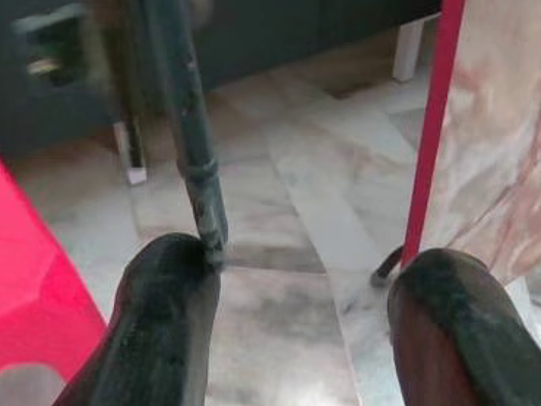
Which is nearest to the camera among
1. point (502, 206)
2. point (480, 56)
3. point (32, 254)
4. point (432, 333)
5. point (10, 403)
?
point (432, 333)

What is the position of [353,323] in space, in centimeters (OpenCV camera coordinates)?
(13.6, 20.0, 98.0)

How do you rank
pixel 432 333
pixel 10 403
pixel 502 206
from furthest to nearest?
pixel 10 403 > pixel 502 206 > pixel 432 333

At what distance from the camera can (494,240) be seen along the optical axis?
62.2cm

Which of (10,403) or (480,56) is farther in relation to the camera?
(10,403)

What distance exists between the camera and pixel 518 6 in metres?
0.426

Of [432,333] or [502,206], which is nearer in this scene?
[432,333]

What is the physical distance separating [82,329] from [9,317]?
73 mm

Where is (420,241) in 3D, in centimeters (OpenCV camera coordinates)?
(13.3, 3.4, 52.9)

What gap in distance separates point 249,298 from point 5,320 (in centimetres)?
58.4

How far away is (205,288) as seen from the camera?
0.092 m

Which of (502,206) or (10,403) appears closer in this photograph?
(502,206)

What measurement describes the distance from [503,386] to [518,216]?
0.612m

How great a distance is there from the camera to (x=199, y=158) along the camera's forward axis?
0.280 ft

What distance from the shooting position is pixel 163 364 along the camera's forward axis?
0.064m

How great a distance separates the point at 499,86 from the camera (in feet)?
1.521

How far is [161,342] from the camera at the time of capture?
67 millimetres

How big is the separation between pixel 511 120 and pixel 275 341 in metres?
0.574

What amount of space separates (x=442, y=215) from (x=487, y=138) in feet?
0.247

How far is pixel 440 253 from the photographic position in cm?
9.3

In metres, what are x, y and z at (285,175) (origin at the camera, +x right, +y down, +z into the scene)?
(0.031, -0.058, 1.285)

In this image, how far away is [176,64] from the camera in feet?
0.250

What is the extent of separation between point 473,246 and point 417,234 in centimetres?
10.4
